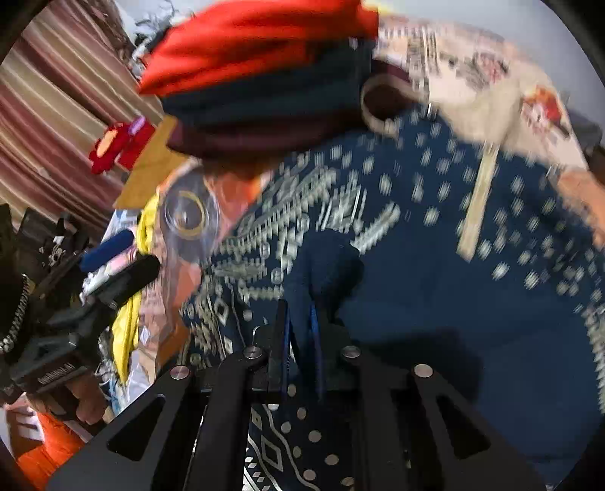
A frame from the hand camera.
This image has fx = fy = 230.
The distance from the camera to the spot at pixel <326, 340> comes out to 3 inches.
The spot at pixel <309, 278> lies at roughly 5 inches from the camera.
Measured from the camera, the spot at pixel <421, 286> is 6 inches away.
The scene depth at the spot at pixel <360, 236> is 7 inches.
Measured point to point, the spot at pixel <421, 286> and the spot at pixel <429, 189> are 3 inches apart.
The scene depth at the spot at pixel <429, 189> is 6 inches.
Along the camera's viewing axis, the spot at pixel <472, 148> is 6 inches out.
